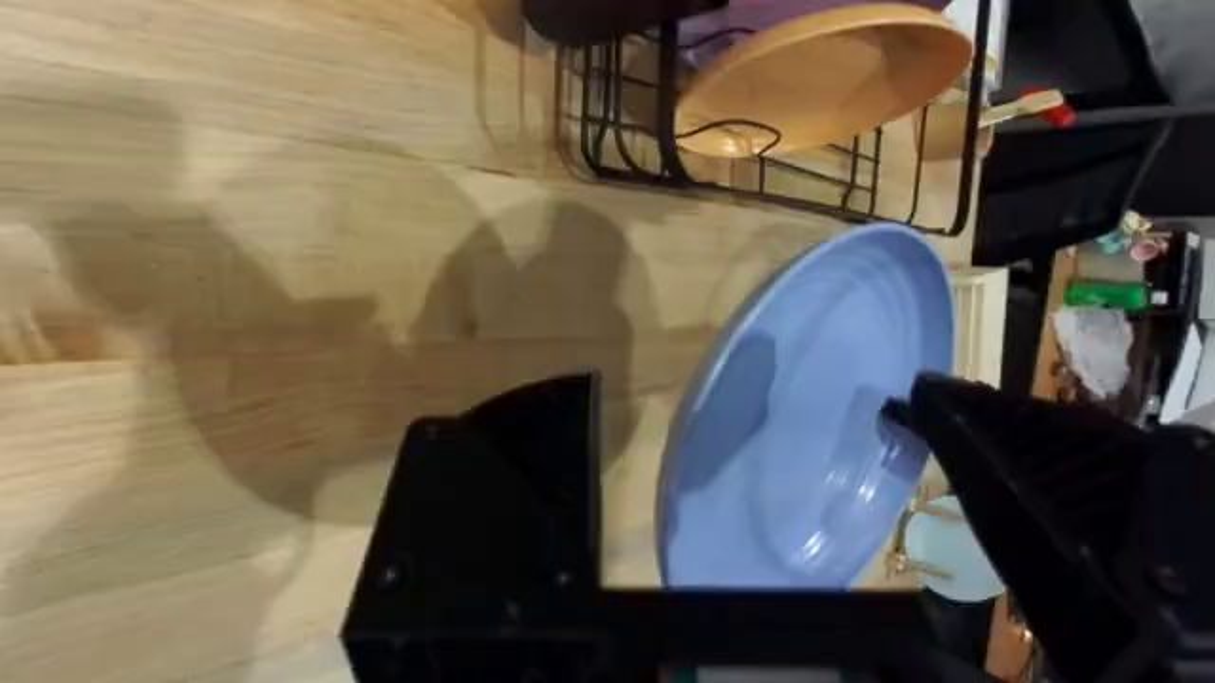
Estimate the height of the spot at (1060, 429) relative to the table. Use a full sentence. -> Relative to the table, the height of the spot at (1060, 429) is 285mm.
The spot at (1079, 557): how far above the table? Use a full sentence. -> The spot at (1079, 557) is 295mm above the table.
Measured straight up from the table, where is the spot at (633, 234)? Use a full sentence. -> Relative to the table, the height of the spot at (633, 234) is 0mm.
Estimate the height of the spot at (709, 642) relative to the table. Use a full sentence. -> The spot at (709, 642) is 269mm above the table.
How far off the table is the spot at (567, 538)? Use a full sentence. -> The spot at (567, 538) is 245mm above the table.
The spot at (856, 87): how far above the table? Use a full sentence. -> Relative to the table, the height of the spot at (856, 87) is 91mm.
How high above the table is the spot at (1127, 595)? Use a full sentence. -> Measured up from the table, the spot at (1127, 595) is at 302mm.
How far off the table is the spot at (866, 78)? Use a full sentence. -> Relative to the table, the height of the spot at (866, 78) is 99mm.
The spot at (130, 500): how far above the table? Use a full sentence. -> The spot at (130, 500) is 0mm above the table.
